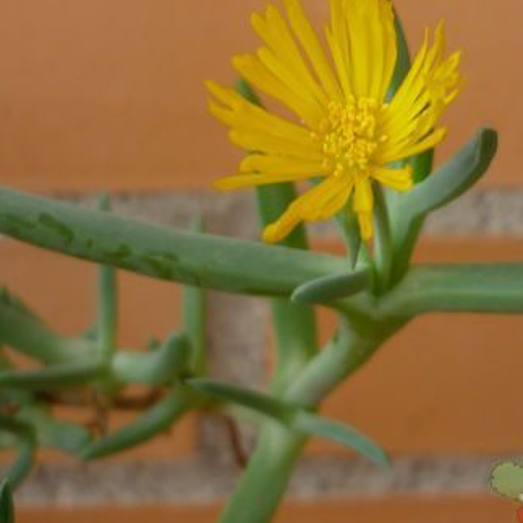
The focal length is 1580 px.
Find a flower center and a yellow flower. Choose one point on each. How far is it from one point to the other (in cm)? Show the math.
Flower center: pixel (350, 135), depth ≈ 21.6 cm
Yellow flower: pixel (334, 104), depth ≈ 22.0 cm
Difference in the image plane ≈ 0.5 cm
Depth difference = 22.0 - 21.6 = 0.4 cm
Straight-line distance = √(difference in the image plane² + depth difference²) = √(0.5² + 0.4²) = 0.6 cm
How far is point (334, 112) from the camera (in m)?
0.22
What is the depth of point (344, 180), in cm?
21.1
